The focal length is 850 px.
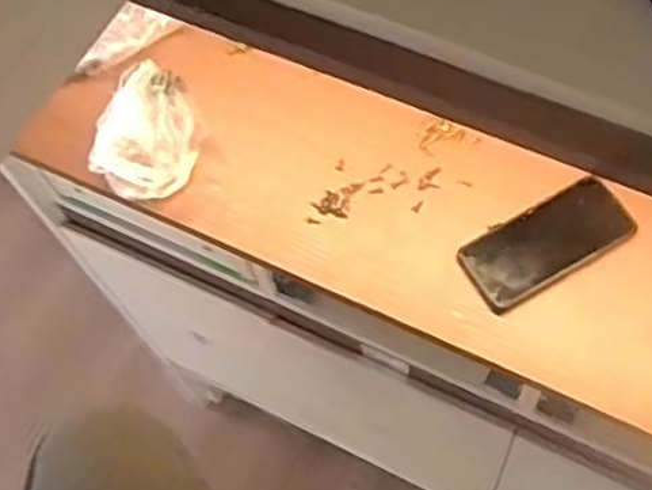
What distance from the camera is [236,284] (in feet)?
3.462

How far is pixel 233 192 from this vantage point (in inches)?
36.06

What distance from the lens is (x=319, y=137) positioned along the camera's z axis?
3.114 ft

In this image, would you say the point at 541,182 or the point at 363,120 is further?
the point at 363,120

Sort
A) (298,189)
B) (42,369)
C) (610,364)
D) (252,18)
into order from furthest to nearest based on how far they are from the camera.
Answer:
(42,369), (298,189), (610,364), (252,18)

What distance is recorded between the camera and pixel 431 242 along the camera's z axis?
2.796ft

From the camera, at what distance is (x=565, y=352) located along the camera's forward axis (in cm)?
79.9

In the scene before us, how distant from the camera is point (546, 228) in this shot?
2.738 feet

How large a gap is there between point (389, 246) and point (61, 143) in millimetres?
427

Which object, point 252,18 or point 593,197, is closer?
point 252,18

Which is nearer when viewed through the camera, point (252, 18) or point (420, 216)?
point (252, 18)

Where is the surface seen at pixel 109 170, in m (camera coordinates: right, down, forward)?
(-0.225, -0.077, 0.902)

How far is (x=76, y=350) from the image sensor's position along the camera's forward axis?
220.2cm

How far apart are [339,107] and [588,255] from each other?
0.327 m

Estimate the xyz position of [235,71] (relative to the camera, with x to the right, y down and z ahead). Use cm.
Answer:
(-10.4, -20.0, 99.5)

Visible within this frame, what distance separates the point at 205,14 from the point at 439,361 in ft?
1.786

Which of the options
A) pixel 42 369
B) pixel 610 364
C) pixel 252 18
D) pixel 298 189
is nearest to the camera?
pixel 252 18

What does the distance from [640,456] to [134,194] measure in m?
0.612

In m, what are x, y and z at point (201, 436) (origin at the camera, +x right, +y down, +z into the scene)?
(-0.287, 0.442, 1.983)

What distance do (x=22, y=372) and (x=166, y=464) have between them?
1457 mm

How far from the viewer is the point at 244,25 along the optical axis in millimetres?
573

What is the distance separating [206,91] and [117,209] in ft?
0.717

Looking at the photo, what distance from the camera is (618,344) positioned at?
797 mm
